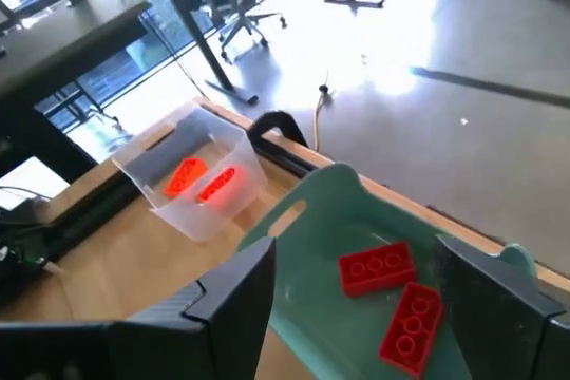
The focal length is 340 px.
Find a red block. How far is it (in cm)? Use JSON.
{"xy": [414, 326], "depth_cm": 26.8}
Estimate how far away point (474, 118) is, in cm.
161.9
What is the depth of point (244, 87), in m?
2.623
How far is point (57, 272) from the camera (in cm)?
48.2
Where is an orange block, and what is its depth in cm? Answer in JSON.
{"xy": [190, 170], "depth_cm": 50.9}
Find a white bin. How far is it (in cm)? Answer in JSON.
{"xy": [207, 138], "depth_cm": 57.4}
